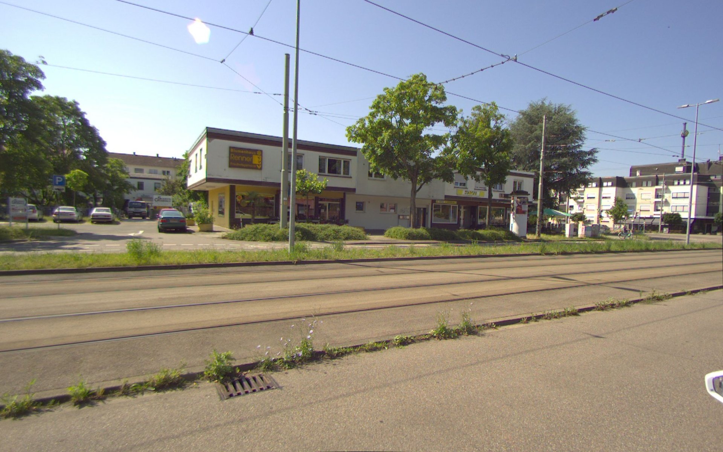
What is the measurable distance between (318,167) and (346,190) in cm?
353

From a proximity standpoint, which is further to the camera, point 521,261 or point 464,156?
point 464,156

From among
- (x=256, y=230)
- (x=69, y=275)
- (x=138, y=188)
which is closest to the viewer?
(x=69, y=275)

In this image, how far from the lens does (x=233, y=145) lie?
26.7 metres

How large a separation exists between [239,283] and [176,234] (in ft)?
51.5

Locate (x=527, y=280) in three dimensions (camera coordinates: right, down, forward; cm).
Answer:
(423, 128, 960)

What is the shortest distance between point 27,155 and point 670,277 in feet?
102

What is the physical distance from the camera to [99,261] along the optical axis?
886 cm

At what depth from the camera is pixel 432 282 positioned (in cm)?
885

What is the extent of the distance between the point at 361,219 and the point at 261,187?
382 inches

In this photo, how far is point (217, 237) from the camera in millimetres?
20360

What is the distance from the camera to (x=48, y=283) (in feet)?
23.5

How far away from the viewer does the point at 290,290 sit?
744 centimetres

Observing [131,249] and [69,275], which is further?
[131,249]

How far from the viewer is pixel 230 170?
2679 cm

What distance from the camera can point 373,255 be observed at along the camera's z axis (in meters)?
12.6

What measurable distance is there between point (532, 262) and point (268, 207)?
2734 centimetres

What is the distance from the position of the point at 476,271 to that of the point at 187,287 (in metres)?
7.70

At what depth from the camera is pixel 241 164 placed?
27.0 metres

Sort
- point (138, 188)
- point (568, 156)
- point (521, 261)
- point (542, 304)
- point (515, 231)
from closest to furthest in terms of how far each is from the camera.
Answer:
1. point (542, 304)
2. point (521, 261)
3. point (515, 231)
4. point (568, 156)
5. point (138, 188)

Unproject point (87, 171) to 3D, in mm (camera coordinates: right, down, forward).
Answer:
(-32375, -6410, 43414)

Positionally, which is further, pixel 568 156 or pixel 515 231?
pixel 568 156

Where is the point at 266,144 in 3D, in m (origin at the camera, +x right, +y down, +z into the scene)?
(-7.37, -6.15, 28.02)
